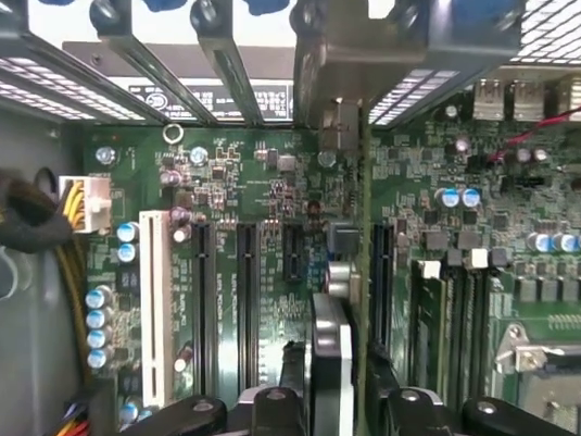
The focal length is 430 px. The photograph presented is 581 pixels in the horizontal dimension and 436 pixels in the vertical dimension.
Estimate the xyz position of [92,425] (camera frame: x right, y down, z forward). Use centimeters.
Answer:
(-8.3, 8.8, 18.1)

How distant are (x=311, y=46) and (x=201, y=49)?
2.5cm

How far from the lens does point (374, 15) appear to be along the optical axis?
8.8cm

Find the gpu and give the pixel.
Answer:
(330, 372)

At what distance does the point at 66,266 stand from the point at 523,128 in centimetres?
21.7

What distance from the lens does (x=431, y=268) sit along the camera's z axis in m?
0.180

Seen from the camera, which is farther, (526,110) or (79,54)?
(526,110)

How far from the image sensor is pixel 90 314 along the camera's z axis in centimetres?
19.2

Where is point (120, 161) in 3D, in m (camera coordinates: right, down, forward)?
(-0.077, -0.025, 0.198)

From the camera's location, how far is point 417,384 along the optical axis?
0.641ft

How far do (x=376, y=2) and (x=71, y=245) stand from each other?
0.161 m

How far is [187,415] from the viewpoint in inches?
3.68

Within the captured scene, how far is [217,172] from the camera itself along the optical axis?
0.647ft

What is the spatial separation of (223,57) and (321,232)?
0.110m

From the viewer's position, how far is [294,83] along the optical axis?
127 millimetres

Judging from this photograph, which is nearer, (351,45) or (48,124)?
(351,45)

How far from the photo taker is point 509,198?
0.648ft

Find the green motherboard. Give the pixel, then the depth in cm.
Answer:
(257,181), 19.8 cm
